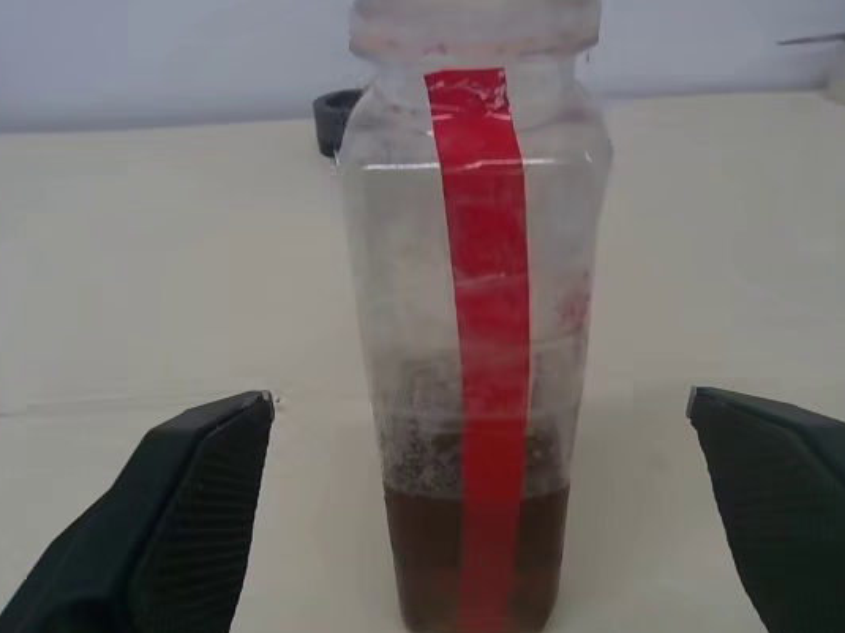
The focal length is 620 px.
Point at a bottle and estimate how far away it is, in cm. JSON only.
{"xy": [474, 161], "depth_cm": 9.4}
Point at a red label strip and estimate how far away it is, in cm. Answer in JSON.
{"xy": [471, 114], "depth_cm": 9.7}
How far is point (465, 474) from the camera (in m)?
0.132
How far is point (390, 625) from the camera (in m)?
0.169
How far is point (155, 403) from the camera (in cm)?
24.5
